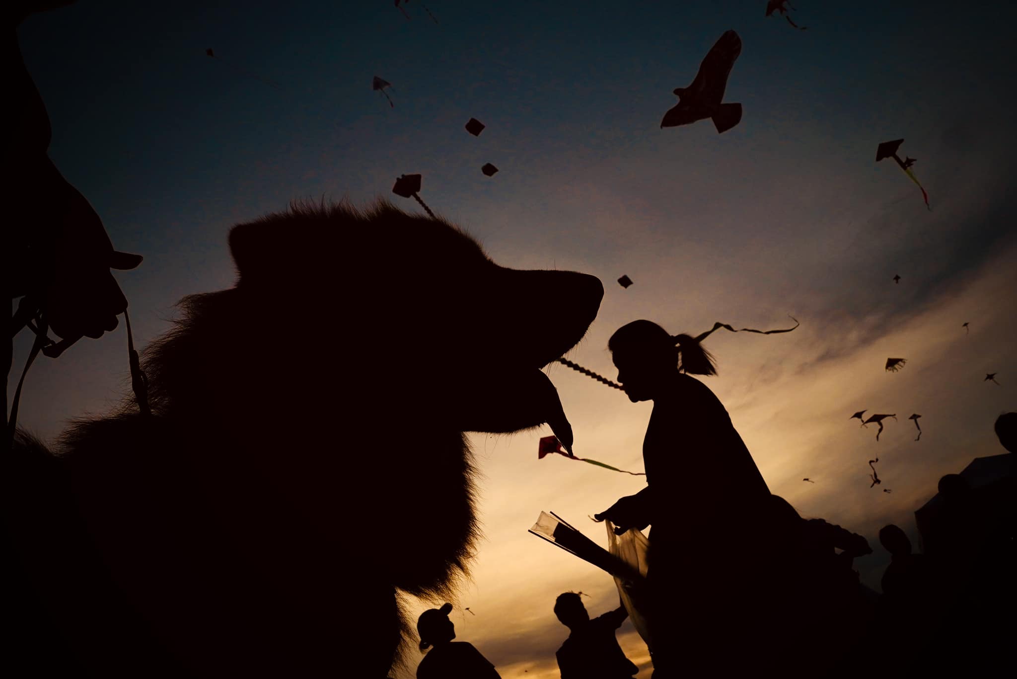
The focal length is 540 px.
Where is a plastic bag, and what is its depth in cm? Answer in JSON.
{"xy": [627, 587], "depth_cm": 120.8}
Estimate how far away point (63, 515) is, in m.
0.597
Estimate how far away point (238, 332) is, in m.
0.714
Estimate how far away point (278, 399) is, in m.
0.684
